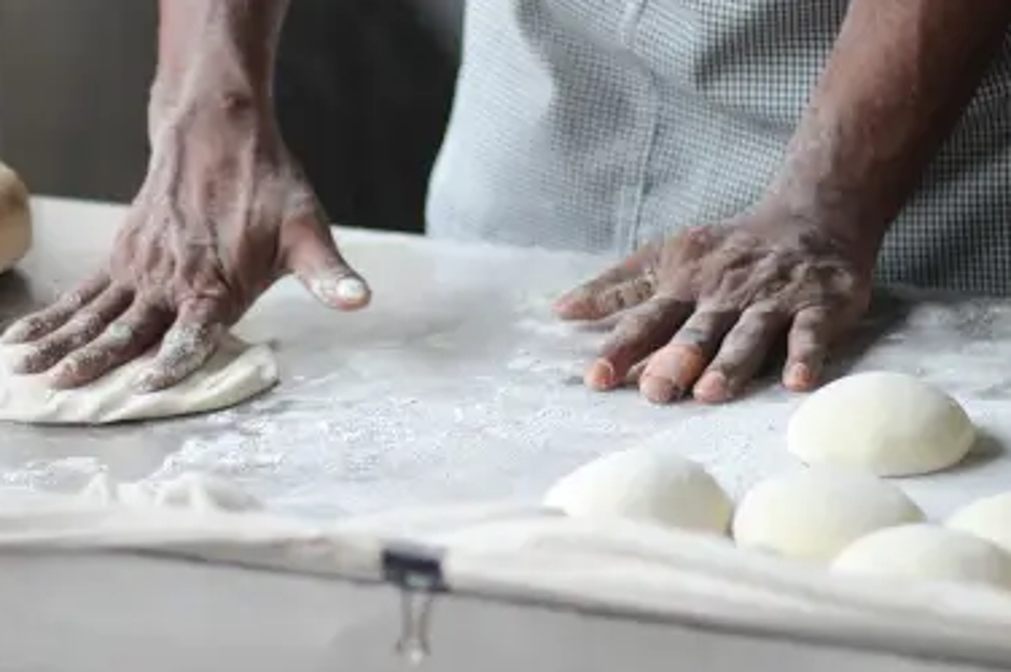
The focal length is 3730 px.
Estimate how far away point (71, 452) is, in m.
2.171
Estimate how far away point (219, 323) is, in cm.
230.1
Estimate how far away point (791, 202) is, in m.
2.287
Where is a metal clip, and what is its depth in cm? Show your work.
Position in the image: (412, 595)
Edges: (412, 547), (415, 665)
Apparent size = sqrt((415 - 412)^2 + (665 - 547)^2) = 118 px
True size ≈ 5.5 cm
Distance from the camera = focal length * true size / apparent size = 3730 * 5.5 / 118 = 173.9 cm
